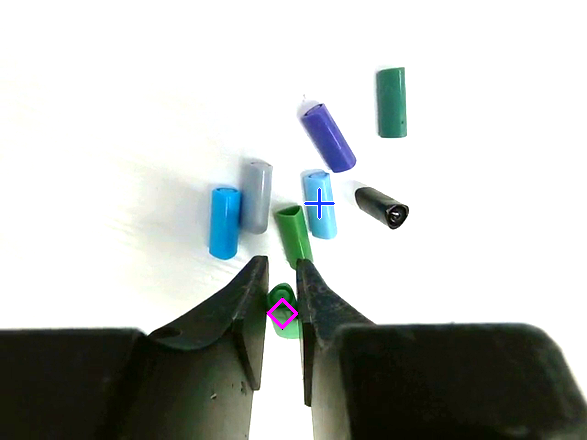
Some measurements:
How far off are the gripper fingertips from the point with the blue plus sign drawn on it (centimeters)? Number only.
3.4
